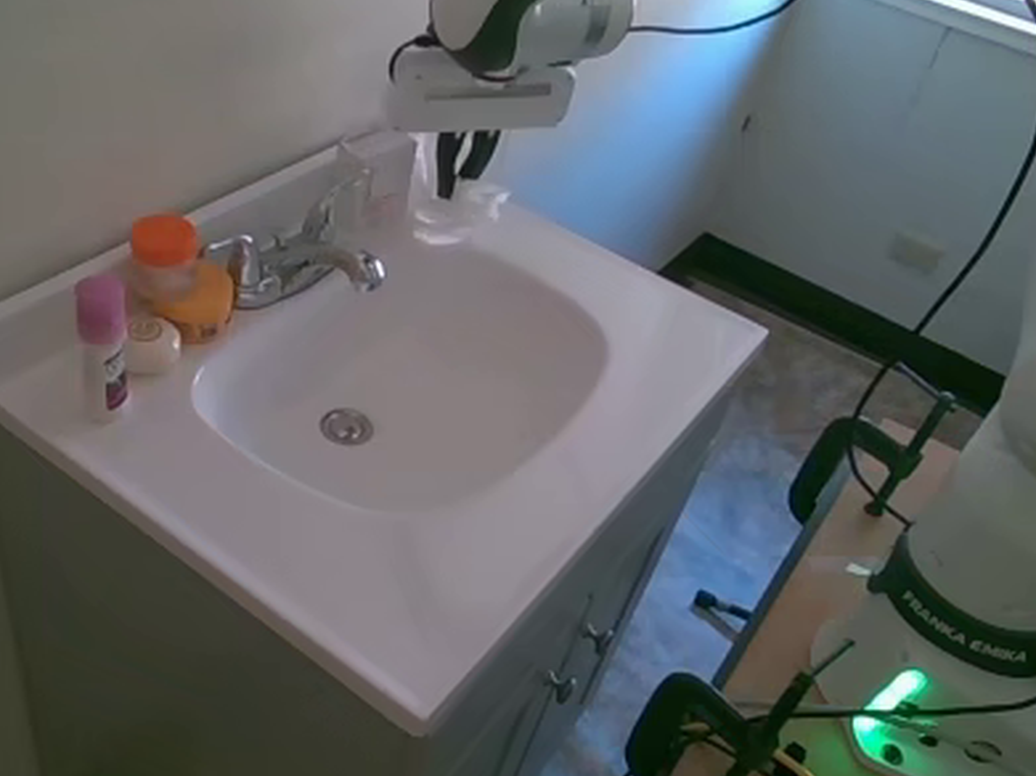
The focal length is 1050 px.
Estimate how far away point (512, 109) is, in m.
1.064
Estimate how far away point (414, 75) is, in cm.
99.4
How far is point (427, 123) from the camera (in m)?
1.041
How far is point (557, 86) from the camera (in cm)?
105.8
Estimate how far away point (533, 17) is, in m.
0.825
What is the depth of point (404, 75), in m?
0.994
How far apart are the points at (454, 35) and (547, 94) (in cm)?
24.0
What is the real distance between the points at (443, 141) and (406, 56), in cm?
10.9
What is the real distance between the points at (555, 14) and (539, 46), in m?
0.027
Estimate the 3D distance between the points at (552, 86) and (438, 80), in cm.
12.9
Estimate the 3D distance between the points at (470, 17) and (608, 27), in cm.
13.1
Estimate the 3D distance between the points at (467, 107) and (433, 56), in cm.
6.5
